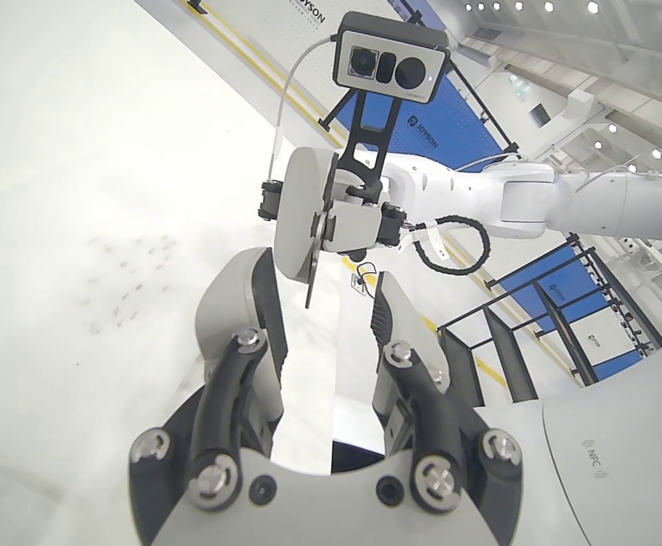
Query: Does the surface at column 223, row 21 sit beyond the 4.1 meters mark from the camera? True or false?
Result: False
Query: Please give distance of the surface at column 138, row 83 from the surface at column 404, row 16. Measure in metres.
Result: 2.44 meters
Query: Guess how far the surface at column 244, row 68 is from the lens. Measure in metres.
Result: 2.43 meters
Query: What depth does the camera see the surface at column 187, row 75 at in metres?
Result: 0.51 meters
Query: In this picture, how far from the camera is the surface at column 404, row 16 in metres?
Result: 2.11 meters
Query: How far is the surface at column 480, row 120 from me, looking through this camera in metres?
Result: 2.52 meters
